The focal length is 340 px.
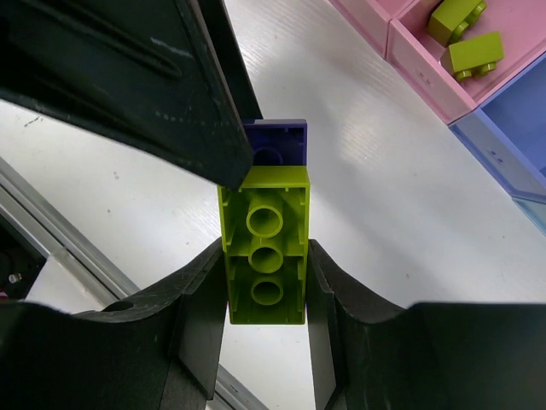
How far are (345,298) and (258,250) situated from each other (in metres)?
0.053

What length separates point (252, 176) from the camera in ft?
0.390

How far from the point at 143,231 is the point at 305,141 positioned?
0.901 feet

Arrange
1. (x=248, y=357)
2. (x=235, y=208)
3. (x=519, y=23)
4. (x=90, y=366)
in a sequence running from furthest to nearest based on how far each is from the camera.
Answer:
1. (x=248, y=357)
2. (x=519, y=23)
3. (x=235, y=208)
4. (x=90, y=366)

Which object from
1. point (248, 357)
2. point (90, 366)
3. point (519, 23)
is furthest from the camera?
point (248, 357)

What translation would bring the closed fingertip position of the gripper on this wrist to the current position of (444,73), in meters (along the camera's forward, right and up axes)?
(0.049, 0.103, 0.096)

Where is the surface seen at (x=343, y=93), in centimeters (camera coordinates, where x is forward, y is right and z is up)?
(28.5, 5.4, 9.3)

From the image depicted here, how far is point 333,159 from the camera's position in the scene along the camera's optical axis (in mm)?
293

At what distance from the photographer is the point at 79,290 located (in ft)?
1.236

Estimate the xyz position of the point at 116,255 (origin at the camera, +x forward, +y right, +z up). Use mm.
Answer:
(365, -180, -58)

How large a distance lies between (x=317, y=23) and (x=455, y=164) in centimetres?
16.5

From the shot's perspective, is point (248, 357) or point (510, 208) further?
point (248, 357)

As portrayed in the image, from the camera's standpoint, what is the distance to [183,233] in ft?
1.113

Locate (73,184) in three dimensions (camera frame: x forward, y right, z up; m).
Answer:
(0.370, -0.231, 0.021)

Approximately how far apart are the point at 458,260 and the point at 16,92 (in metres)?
0.296

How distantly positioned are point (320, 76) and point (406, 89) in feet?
0.238

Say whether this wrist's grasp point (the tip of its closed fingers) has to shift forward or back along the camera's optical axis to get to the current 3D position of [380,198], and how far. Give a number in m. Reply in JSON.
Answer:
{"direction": "forward", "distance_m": 0.136}

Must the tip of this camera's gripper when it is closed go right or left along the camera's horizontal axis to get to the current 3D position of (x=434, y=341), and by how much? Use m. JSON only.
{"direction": "right", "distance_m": 0.021}

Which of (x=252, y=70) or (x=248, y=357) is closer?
(x=252, y=70)

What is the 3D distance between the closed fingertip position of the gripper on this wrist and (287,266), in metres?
0.020

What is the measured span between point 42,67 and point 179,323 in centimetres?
7.4

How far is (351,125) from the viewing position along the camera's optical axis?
28.6 centimetres

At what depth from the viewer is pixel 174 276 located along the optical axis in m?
0.099

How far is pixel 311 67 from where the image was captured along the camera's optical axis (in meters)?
0.290

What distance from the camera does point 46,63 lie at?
8.6cm

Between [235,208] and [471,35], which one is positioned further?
[471,35]

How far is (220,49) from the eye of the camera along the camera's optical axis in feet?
0.471
